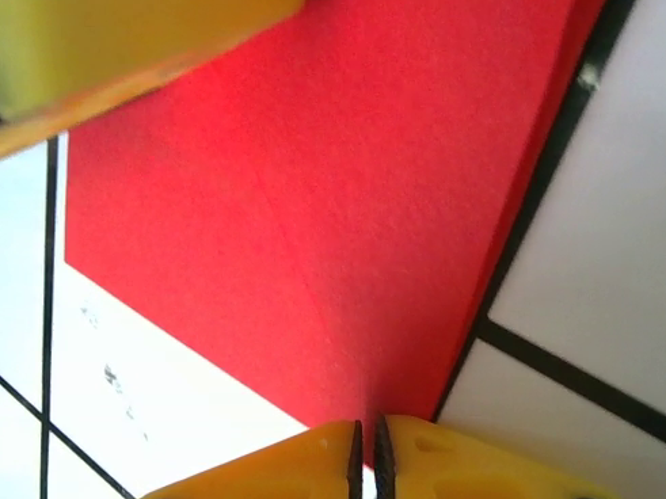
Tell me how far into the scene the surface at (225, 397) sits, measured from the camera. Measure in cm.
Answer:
11.4
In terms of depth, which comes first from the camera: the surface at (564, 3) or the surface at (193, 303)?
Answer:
surface at (564, 3)
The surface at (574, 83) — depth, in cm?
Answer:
6.3
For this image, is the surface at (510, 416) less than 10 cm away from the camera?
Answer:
yep
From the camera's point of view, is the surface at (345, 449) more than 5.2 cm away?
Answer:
yep
